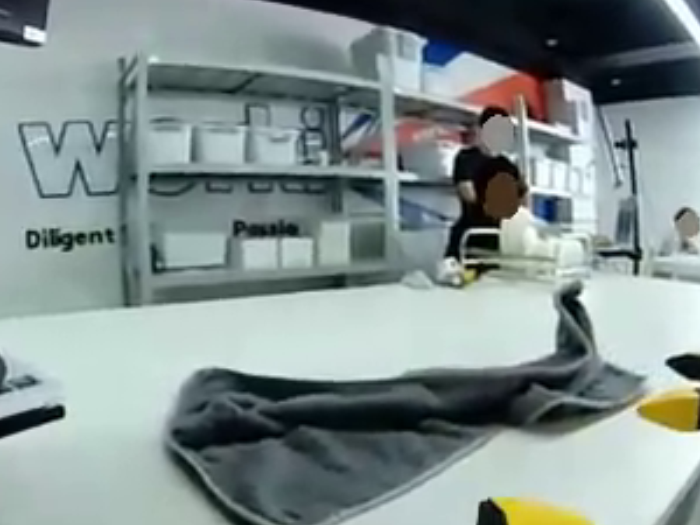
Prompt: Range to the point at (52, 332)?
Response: Around 88.1 centimeters.

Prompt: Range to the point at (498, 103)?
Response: Around 491.3 centimeters.

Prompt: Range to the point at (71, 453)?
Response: Around 38.2 centimeters.

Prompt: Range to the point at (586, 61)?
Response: Around 499.6 centimeters.

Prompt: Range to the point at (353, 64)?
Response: Around 350.8 centimeters.

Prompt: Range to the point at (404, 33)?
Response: Around 323.4 centimeters.

